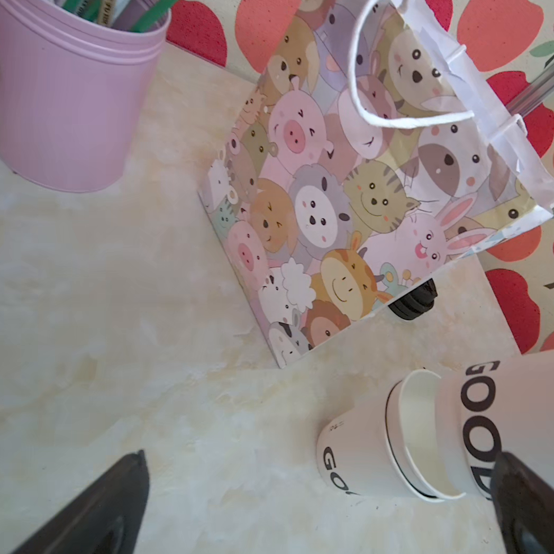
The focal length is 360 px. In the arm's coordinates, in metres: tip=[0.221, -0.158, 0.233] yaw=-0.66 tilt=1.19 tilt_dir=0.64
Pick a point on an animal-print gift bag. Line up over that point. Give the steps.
Animal-print gift bag: at (377, 170)
Spot straight below the gripper: (127, 521)
Offset right in the image ≈ 0.069 m
Offset up in the image ≈ 0.187 m
Image right, in the arm's axes = (cos(yaw), sin(yaw)) = (cos(-0.66), sin(-0.66)) = (0.790, -0.613)
Image up, in the arm's axes = (-sin(yaw), cos(yaw)) = (0.613, 0.790)
Move = offset right · image right + offset up · image up = 0.069 · (0.790, -0.613) + 0.187 · (0.613, 0.790) = (0.169, 0.105) m
New position = tip + move = (0.221, -0.158) + (0.169, 0.105) = (0.390, -0.053) m
Distance to move = √(0.169² + 0.105²) = 0.199 m
Lined up before the move (within 0.02 m)? 0.199 ≥ 0.02, so no
